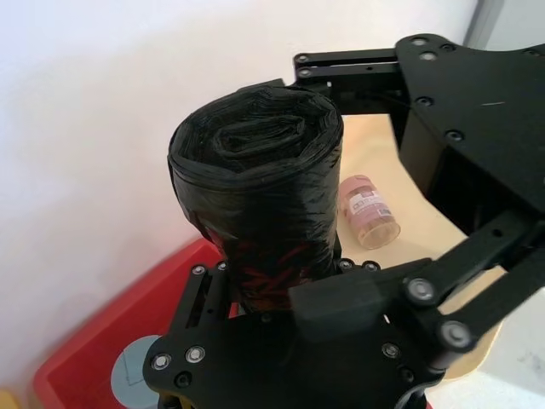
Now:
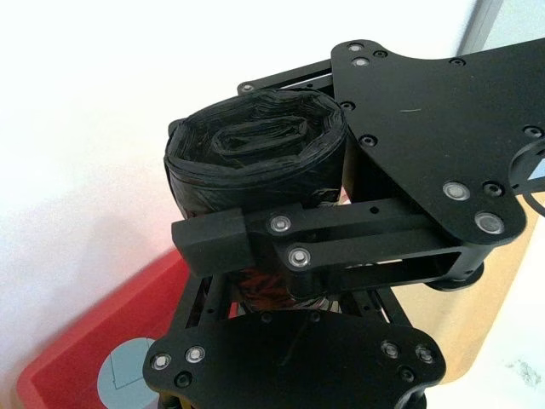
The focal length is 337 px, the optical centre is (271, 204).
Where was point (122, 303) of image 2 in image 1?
[133, 302]
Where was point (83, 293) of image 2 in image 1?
[95, 292]
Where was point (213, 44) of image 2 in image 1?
[218, 41]
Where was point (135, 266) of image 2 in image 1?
[145, 264]
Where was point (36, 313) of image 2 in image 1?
[49, 313]
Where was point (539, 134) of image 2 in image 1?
out of view
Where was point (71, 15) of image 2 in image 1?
[77, 16]
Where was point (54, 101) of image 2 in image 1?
[62, 103]
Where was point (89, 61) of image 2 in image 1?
[96, 61]
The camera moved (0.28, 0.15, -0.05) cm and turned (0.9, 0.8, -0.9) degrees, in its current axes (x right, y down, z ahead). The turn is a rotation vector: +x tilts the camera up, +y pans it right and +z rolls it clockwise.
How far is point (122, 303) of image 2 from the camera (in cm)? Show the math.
Same point in image 1: (133, 302)
Lens distortion: small
With the camera's turn undone = (133, 302) rotated by (-0.9, -0.8, 0.9) degrees = (125, 306)
Parallax in x = 125 − 122 = 3 px, too small to triangulate
Depth ≈ 27.7 cm
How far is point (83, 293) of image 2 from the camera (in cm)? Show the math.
Same point in image 1: (95, 292)
Lens distortion: small
With the camera's turn undone = (95, 292) rotated by (-0.9, -0.8, 0.9) degrees = (87, 296)
Parallax in x = 87 − 83 = 4 px, too small to triangulate
Depth ≈ 26.2 cm
